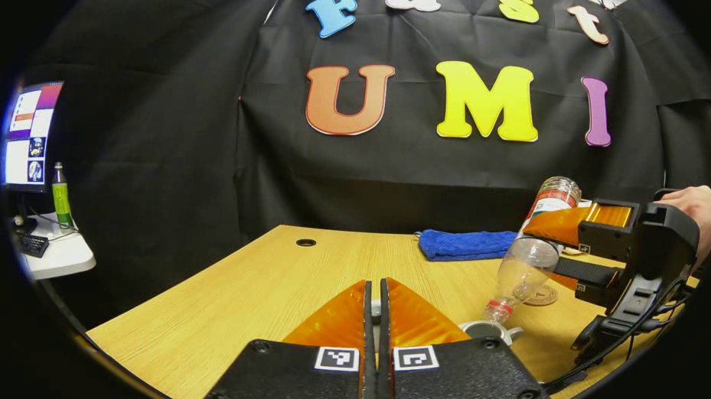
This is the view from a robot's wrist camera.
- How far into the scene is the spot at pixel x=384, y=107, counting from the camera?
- about 71.9 centimetres
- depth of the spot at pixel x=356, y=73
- about 74.4 centimetres
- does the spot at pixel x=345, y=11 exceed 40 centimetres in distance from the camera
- yes
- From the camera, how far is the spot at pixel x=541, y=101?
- about 57.1 centimetres
